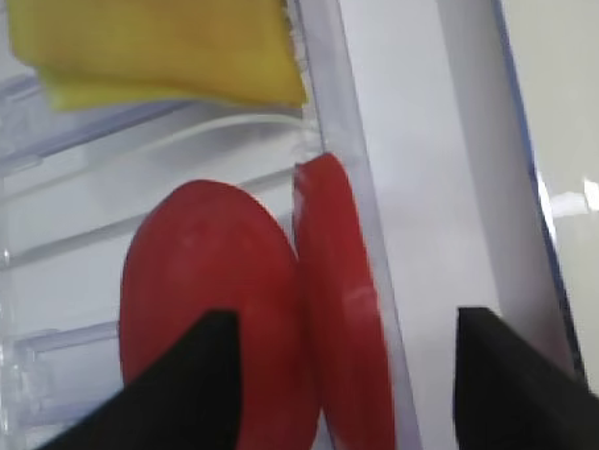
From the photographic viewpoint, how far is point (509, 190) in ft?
0.62

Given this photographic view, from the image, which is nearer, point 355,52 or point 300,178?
point 300,178

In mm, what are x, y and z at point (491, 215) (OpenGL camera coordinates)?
(57, 3, -190)

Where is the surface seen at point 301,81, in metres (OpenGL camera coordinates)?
(0.001, 0.048, -0.216)

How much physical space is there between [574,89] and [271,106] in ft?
0.30

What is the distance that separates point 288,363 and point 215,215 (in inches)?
1.87

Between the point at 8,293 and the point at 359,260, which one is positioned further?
the point at 8,293

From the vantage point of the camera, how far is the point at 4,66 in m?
0.30

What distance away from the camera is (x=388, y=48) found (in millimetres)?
209

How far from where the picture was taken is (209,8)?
0.19 meters

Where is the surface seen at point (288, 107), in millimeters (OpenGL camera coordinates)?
(-4, 41, -226)

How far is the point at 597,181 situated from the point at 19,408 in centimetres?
24.3

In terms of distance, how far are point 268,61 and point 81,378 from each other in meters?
0.15

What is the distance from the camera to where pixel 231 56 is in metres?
0.19

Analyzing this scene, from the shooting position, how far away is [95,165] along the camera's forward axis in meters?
0.27

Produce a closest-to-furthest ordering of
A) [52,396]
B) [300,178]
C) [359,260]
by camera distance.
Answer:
[359,260] → [300,178] → [52,396]

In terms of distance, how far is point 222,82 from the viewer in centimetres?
18.9

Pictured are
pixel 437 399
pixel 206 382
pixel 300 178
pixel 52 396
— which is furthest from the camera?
pixel 52 396

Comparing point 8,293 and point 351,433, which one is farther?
point 8,293

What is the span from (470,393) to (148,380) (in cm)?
5.1

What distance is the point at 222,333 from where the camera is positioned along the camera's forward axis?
107 mm

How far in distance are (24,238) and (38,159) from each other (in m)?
0.03

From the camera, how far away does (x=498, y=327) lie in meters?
0.10
